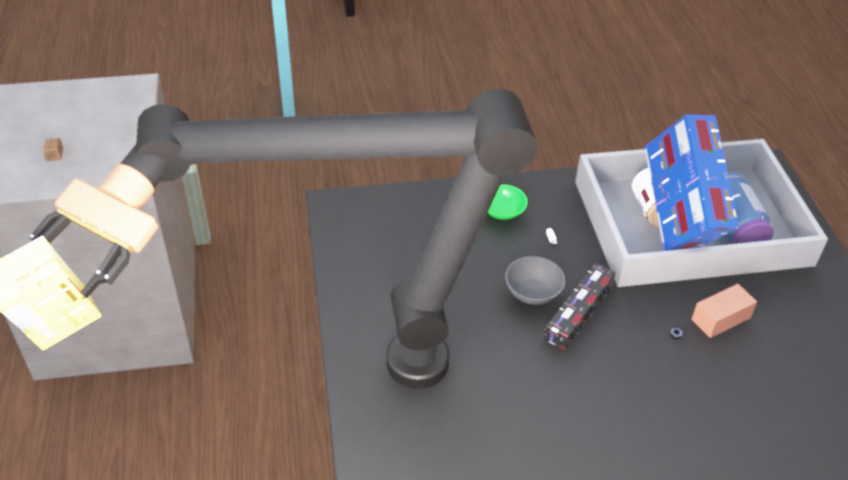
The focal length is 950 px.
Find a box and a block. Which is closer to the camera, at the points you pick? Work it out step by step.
Box: pixel (43, 294), depth ~ 130.7 cm
Block: pixel (724, 310), depth ~ 170.1 cm
Compare the depths: 130.7 < 170.1
Answer: box
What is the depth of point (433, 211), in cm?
193.1
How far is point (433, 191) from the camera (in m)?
1.974
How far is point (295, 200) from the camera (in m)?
3.294
